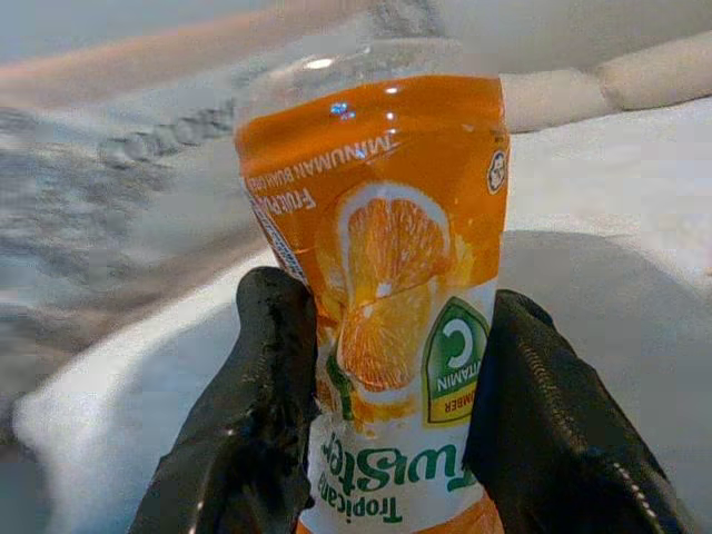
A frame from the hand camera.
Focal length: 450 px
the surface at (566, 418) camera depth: 6 cm
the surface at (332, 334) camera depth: 7 cm
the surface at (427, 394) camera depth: 7 cm
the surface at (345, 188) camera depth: 7 cm
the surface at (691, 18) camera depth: 89 cm
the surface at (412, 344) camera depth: 7 cm
